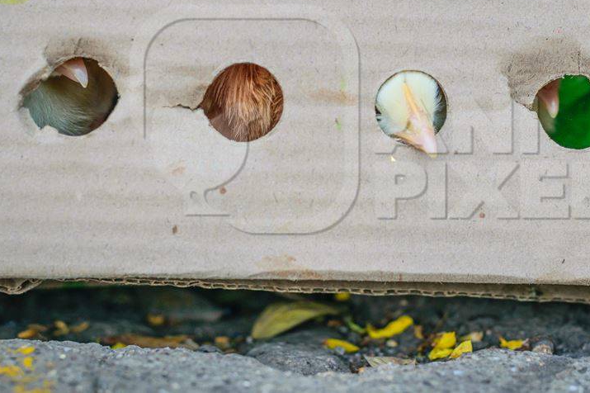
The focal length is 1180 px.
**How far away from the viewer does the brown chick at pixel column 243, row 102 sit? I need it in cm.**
42.7cm

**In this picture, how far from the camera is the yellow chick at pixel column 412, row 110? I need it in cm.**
37.7cm

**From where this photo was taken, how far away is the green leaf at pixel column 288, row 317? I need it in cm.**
42.1cm

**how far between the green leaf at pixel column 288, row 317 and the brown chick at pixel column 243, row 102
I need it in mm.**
79mm

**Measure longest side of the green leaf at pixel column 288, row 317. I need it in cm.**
3.0cm

